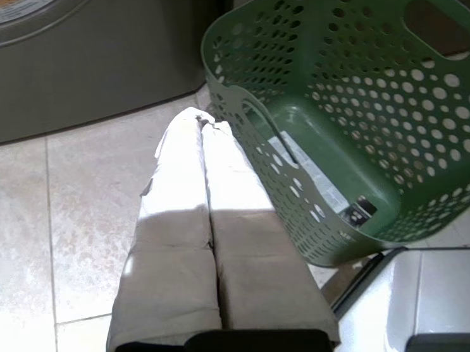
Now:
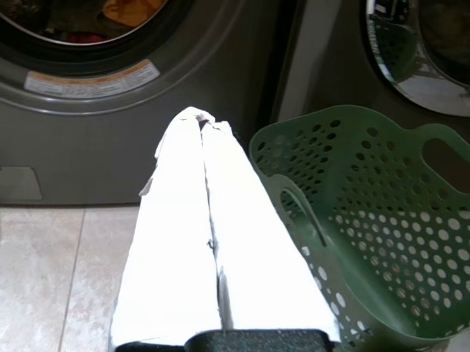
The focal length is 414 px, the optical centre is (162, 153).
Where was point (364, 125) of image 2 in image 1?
out of view
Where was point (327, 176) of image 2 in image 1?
[298, 52]
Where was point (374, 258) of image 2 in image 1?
[355, 132]
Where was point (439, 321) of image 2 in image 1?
[423, 189]
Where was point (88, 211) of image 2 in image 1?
[49, 138]
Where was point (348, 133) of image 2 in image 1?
[317, 2]
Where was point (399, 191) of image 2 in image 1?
[378, 62]
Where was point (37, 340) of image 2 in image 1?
[29, 282]
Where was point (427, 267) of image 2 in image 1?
[411, 138]
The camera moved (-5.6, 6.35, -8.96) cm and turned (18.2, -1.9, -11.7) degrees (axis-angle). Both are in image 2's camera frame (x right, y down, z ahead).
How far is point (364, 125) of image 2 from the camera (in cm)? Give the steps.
Same point in image 1: out of view, so can't triangulate
Depth ~ 72.2 cm
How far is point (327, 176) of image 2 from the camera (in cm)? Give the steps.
Same point in image 1: (298, 52)
Lens distortion: small
With the camera's turn undone = (298, 52) rotated by (-18.2, 1.9, 11.7) degrees = (315, 215)
Parallax in y = 215 - 176 = 39 px
Pixels from centre = 215 - 153 = 62 px
Depth = (focal length * move down - pixels from centre * move ahead) / parallax = (414 * 6.35 - 62 * (-8.96)) / 39 = (2628.9 - (-555.52)) / 39 = 3184.42 / 39 = 81.7 cm
